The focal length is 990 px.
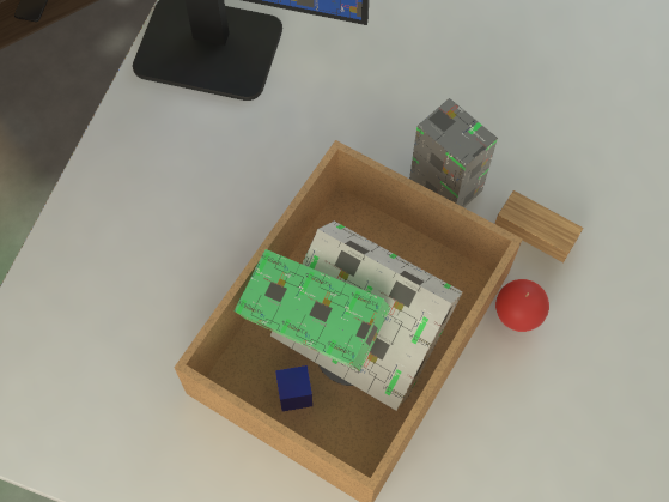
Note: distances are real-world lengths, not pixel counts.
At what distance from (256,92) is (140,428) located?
1.844ft

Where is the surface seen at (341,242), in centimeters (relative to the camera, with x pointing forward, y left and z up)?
(130.6, -0.9, 1.1)

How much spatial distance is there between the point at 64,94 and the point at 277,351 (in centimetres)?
149.6

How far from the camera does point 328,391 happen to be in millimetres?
1390

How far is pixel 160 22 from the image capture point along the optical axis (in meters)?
1.645

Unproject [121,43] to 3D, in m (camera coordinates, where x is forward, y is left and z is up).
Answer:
(2.710, 0.584, 0.568)

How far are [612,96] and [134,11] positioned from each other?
1589 mm

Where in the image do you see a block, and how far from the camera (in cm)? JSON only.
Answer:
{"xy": [539, 225], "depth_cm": 146.3}

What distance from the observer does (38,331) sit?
1430 mm

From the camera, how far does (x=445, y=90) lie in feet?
5.254

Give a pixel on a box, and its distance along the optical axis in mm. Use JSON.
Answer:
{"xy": [312, 309], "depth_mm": 1285}

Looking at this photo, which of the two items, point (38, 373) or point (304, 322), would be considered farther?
point (38, 373)

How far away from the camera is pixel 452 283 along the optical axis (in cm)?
145.8

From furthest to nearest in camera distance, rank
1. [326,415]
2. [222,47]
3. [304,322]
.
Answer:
[222,47] → [326,415] → [304,322]

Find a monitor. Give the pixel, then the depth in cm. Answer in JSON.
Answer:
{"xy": [236, 34], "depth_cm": 163.5}

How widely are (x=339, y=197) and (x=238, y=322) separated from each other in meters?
0.258

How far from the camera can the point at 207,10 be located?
1.550 meters

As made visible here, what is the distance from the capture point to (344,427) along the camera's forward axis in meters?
1.369

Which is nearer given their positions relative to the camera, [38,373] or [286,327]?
[286,327]

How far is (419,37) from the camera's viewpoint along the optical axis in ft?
5.395
